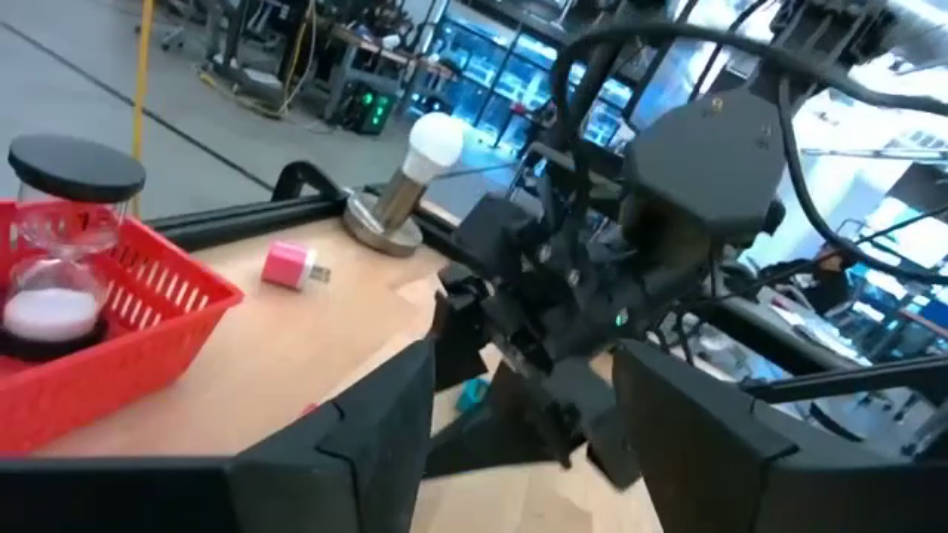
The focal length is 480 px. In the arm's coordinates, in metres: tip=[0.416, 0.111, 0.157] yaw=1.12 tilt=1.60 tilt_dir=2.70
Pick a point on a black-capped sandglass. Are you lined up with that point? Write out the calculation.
Black-capped sandglass: at (54, 236)
Where the gripper would land if lowered vertically: below the picture
Error right in the picture ≈ -0.177 m
Error up in the picture ≈ 0.101 m
Picture right, in the arm's axes = (cos(yaw), sin(yaw)) = (cos(1.12), sin(1.12)) = (0.436, 0.900)
Picture up, in the arm's axes = (-sin(yaw), cos(yaw)) = (-0.900, 0.436)
Move = error right × picture right + error up × picture up = -0.177 × (0.436, 0.900) + 0.101 × (-0.900, 0.436) = (-0.168, -0.115) m
Target = tip + move = (0.416, 0.111) + (-0.168, -0.115) = (0.248, -0.004) m
Length of the move = √((-0.168)² + (-0.115)²) = 0.204 m
Lined up (within 0.02 m)? 0.204 ≥ 0.02, so no
